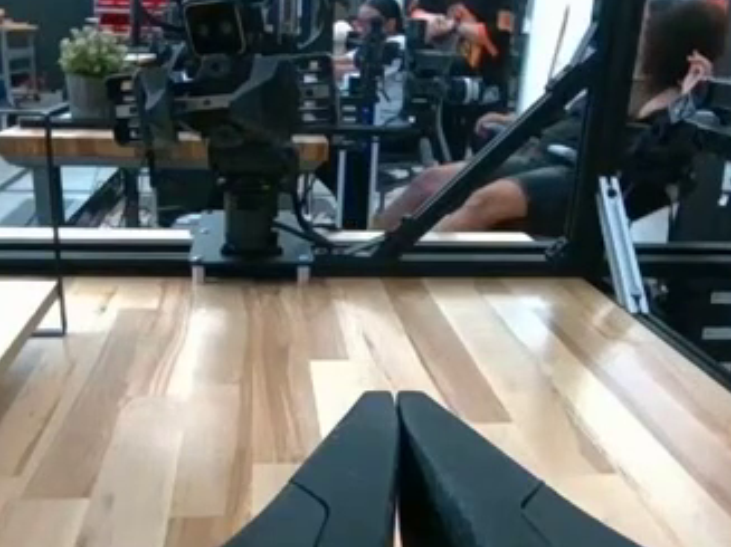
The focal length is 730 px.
Along the camera's viewing axis, the point at (43, 427) is 454 mm out.
The point at (510, 257) is at a depth of 823 mm.
In camera coordinates, the point at (410, 360) has a depth of 584 mm.
The camera is separated from the point at (83, 264) by 742 mm.
The point at (611, 344) appears at a camera distance of 638 mm.
